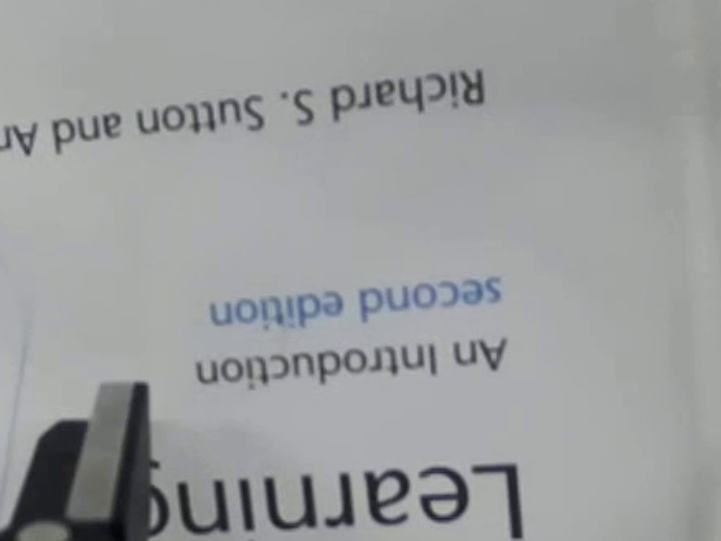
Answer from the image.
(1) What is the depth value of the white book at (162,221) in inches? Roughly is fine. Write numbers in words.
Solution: seven inches
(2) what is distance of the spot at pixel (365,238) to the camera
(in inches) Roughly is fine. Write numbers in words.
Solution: seven inches
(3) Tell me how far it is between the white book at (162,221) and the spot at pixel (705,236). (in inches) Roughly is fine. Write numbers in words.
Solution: three inches
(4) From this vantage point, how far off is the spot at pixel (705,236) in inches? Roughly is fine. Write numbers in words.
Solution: seven inches
